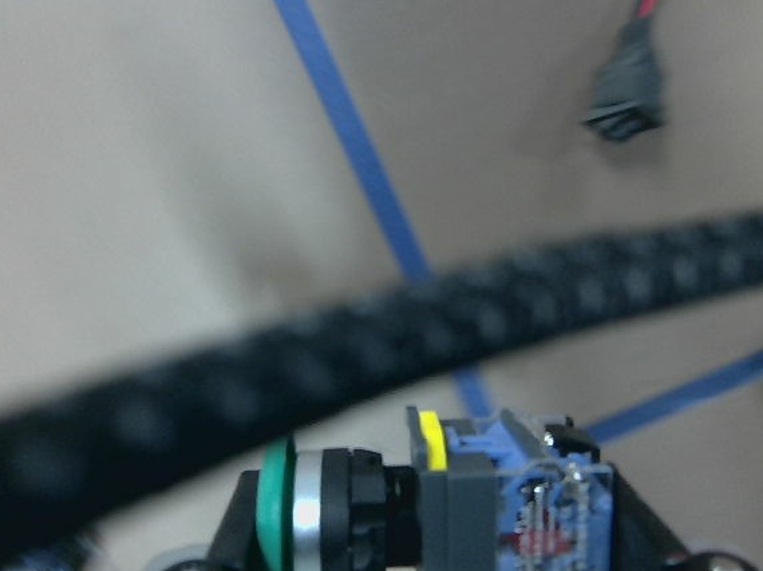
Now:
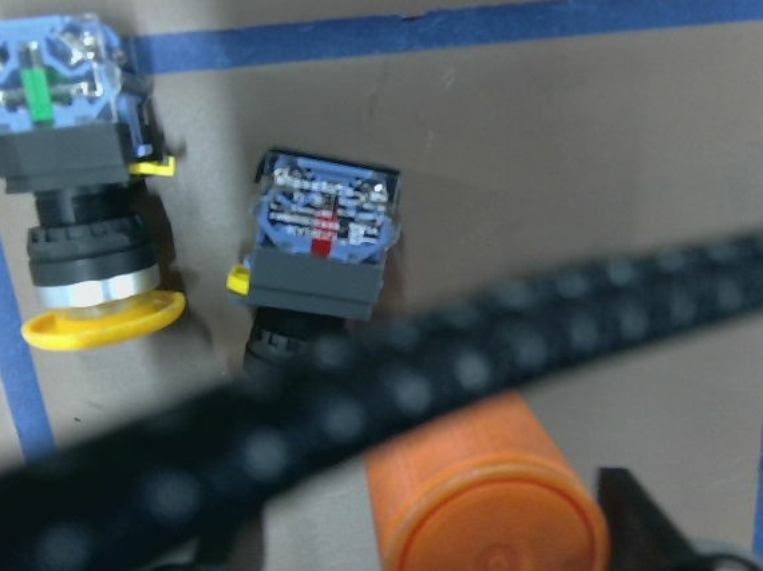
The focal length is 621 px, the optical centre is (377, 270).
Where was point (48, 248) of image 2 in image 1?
out of view
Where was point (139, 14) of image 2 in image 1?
out of view
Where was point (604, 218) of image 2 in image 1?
out of view
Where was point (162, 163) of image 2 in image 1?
out of view
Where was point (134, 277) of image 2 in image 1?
out of view
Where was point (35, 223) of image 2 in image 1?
out of view
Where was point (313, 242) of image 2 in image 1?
out of view
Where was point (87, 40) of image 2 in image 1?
out of view
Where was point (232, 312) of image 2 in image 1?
out of view
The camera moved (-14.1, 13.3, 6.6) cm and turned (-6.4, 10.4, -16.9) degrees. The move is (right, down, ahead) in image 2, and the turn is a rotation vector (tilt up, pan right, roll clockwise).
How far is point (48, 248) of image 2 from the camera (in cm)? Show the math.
Match in image 1: out of view, so can't triangulate
Estimated depth ≈ 14.3 cm
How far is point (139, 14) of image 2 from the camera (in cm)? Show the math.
Match in image 1: out of view, so can't triangulate
Estimated depth ≈ 16.1 cm
